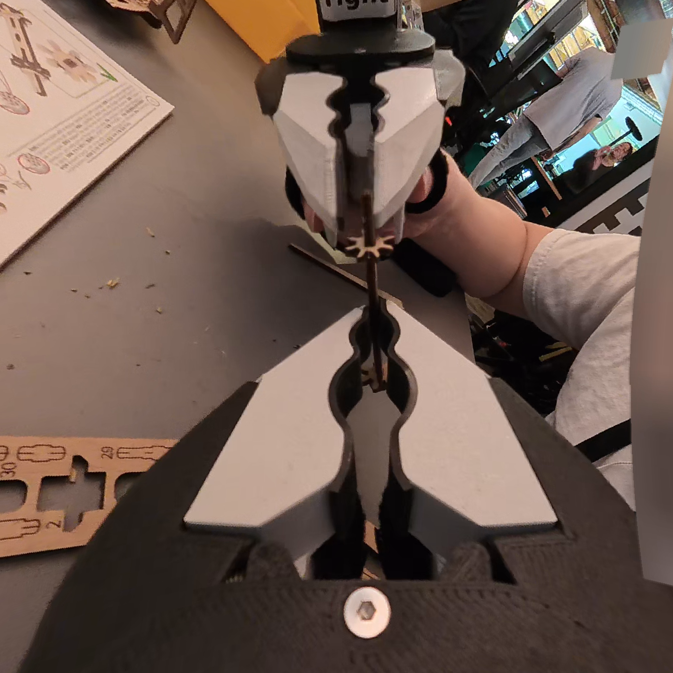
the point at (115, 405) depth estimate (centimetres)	13
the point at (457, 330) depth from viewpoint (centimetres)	36
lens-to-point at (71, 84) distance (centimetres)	19
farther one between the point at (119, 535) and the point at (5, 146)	point at (5, 146)
